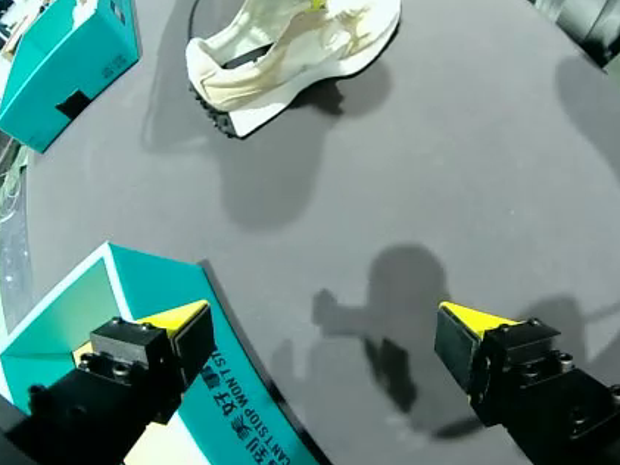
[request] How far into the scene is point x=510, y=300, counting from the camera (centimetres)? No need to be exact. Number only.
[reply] 26
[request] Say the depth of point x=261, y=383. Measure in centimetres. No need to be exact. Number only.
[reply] 29
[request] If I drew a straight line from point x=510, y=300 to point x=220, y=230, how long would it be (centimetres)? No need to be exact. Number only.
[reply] 31
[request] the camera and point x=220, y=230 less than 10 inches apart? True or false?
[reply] false
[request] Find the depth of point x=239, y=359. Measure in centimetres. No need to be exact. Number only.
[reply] 28
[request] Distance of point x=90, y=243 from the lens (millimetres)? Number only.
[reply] 373
